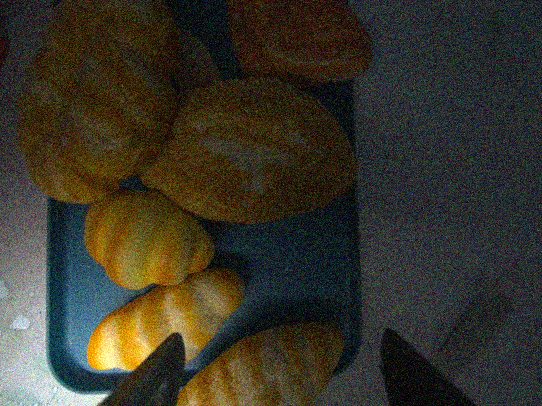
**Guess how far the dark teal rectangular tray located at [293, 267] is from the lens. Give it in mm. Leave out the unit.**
213

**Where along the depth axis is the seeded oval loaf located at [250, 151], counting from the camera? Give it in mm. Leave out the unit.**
146

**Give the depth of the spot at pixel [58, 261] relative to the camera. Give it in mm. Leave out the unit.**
206

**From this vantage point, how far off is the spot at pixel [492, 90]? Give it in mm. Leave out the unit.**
237

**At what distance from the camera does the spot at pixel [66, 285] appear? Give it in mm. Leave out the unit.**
208

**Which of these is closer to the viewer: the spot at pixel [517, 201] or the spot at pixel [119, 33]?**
spot at pixel [119, 33]

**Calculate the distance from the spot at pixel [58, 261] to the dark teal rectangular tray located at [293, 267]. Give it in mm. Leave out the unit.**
208

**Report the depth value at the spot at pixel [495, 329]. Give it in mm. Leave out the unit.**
216

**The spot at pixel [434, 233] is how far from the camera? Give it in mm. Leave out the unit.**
223

